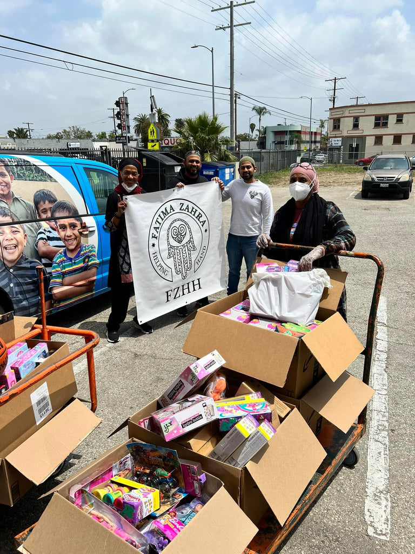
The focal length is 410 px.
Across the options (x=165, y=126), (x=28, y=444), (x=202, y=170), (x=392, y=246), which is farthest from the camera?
(x=165, y=126)

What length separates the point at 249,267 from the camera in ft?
17.1

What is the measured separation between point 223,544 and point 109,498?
55 cm

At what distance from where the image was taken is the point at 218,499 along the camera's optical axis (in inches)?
65.9

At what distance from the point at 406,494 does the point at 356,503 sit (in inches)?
13.5

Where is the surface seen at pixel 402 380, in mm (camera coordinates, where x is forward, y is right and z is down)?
(3865, 1862, 981)

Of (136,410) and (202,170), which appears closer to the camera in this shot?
(136,410)

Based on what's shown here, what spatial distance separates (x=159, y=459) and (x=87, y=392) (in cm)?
190

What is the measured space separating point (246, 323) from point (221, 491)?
39.5 inches

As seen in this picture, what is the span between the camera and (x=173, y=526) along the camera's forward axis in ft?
5.60

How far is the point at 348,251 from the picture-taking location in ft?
9.48

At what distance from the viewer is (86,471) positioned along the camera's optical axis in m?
1.86

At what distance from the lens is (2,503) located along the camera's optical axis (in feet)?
6.53

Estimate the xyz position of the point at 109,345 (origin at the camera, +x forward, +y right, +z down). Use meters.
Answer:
(4.65, -1.12, 0.79)

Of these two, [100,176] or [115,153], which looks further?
[115,153]

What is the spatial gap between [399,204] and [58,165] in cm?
1450

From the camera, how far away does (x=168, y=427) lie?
6.43 feet

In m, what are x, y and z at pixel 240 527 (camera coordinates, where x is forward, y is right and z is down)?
(1.67, 0.13, 1.03)

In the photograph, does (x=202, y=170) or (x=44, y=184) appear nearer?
(x=44, y=184)

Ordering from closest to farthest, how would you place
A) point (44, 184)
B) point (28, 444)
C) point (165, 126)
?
point (28, 444) < point (44, 184) < point (165, 126)

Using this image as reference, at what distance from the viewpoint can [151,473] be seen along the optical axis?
2.03 metres

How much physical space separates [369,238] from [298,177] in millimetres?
7830

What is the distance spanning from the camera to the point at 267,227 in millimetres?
5098
